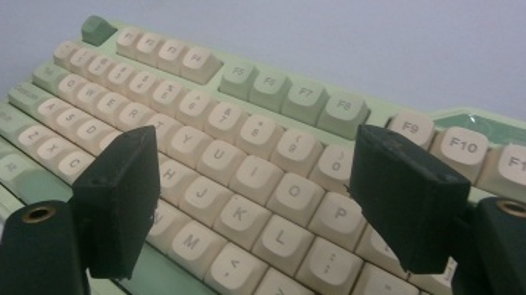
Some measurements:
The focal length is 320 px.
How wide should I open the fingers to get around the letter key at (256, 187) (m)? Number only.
0.017
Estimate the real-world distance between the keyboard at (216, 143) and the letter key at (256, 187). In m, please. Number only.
0.030
